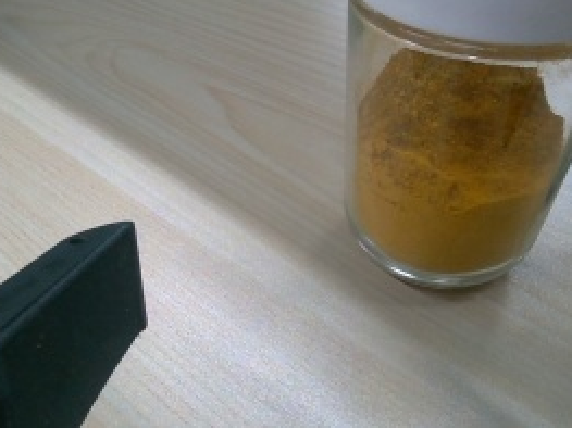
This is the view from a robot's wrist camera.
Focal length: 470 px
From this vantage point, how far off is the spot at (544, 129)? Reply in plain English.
The depth of the spot at (544, 129) is 116mm.

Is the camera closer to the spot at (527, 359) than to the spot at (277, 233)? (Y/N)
Y.

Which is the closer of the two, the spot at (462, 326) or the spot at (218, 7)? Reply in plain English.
Between the spot at (462, 326) and the spot at (218, 7), the one more in the foreground is the spot at (462, 326).

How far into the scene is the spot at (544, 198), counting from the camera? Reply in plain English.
The camera is separated from the spot at (544, 198) by 138mm.

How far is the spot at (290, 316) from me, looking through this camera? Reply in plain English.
The depth of the spot at (290, 316) is 162mm.

